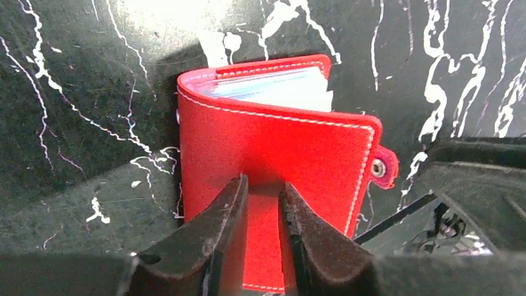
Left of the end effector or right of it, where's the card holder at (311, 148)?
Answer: It's right for the card holder at (311, 148).
